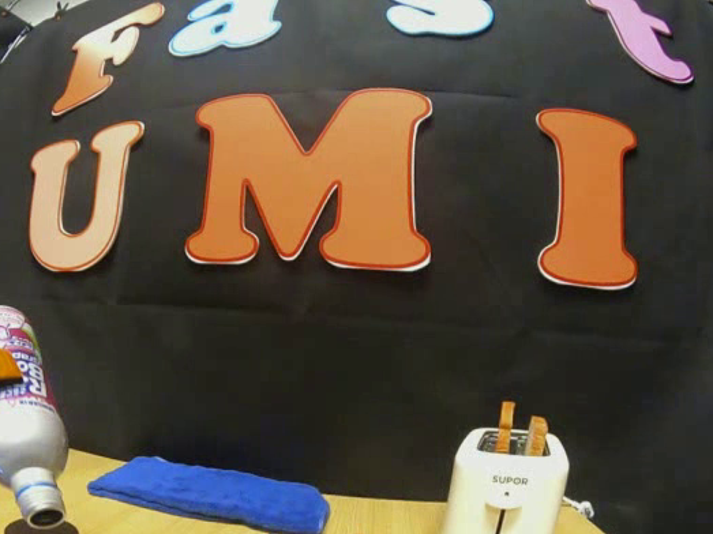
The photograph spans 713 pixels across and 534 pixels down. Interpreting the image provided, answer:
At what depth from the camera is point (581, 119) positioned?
1.873ft

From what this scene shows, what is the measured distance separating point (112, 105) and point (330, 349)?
0.74 meters

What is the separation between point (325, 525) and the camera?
1.621 ft

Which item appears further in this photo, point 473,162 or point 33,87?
point 33,87

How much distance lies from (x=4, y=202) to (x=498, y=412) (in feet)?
3.87

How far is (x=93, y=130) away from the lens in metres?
0.78

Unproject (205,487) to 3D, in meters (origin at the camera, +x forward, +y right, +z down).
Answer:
(0.550, -0.225, 0.369)

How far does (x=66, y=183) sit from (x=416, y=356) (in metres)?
0.80

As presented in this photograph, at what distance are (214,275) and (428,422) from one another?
417 mm

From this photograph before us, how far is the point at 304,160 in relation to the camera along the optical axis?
665 millimetres

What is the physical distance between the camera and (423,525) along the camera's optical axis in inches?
19.78

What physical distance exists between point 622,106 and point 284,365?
71.5 cm

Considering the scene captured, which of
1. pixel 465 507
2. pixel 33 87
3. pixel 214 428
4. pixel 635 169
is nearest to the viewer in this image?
pixel 465 507

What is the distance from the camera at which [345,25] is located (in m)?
0.69

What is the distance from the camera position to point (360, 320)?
2.044ft

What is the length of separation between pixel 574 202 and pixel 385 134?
0.29 meters

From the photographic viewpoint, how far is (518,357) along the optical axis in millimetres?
569

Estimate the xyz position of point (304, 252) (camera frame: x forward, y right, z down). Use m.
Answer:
(0.652, -0.076, -0.025)

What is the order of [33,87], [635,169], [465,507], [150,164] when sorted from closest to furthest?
[465,507], [635,169], [150,164], [33,87]

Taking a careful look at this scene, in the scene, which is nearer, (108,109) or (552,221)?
(552,221)

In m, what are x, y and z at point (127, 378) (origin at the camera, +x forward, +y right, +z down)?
(0.679, -0.407, 0.212)

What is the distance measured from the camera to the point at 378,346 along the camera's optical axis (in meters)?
0.61

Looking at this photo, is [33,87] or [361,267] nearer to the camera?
[361,267]
